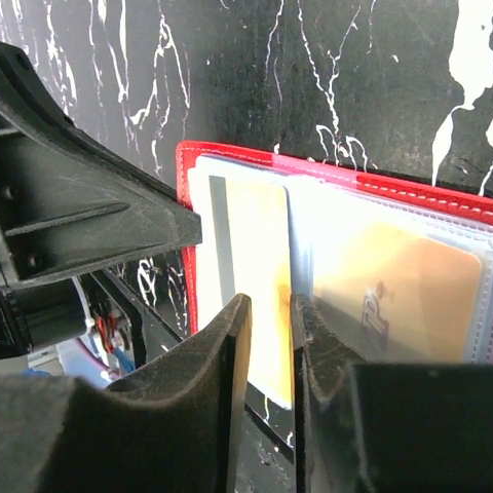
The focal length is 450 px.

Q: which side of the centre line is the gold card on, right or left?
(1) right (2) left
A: (1) right
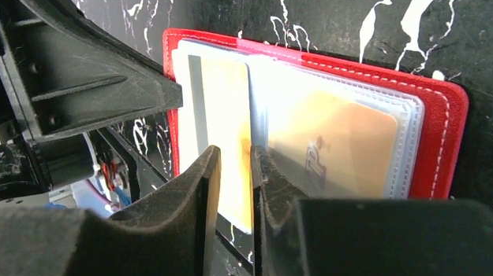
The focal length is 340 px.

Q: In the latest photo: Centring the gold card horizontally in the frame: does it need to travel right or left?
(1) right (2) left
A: (2) left
